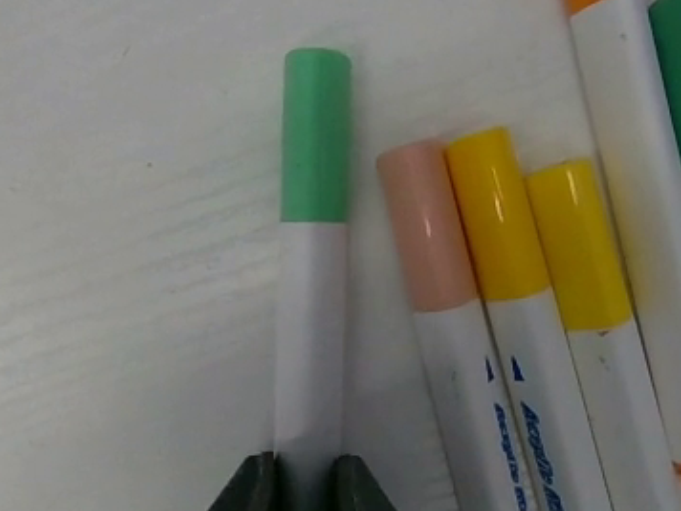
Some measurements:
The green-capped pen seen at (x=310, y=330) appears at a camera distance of 13 cm.
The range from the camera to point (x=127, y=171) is 15 cm.
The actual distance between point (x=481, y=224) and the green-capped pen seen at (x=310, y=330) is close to 4 cm.
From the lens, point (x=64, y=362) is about 15 cm away.
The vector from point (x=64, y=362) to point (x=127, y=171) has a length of 4 cm.
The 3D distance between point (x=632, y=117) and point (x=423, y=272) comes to 4 cm.
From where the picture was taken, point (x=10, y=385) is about 15 cm away.
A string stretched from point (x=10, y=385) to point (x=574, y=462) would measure 11 cm.
